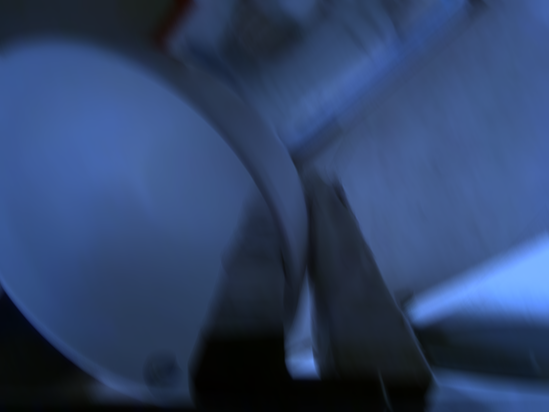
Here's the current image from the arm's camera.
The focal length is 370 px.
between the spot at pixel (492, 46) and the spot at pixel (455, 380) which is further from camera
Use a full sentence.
Of the pair the spot at pixel (492, 46) and the spot at pixel (455, 380), the one farther out is the spot at pixel (492, 46).
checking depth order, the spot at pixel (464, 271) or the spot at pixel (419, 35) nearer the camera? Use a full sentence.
From the camera's viewpoint, the closer of the spot at pixel (464, 271) and the spot at pixel (419, 35) is the spot at pixel (419, 35).
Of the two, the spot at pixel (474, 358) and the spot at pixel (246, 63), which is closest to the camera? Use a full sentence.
The spot at pixel (474, 358) and the spot at pixel (246, 63) differ in depth, and the closer of them is the spot at pixel (246, 63).
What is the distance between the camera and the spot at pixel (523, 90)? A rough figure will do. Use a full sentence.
The scene depth at the spot at pixel (523, 90) is 56 cm.
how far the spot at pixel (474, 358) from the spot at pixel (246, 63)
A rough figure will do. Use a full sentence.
Between the spot at pixel (474, 358) and the spot at pixel (246, 63), the distance is 48 cm.
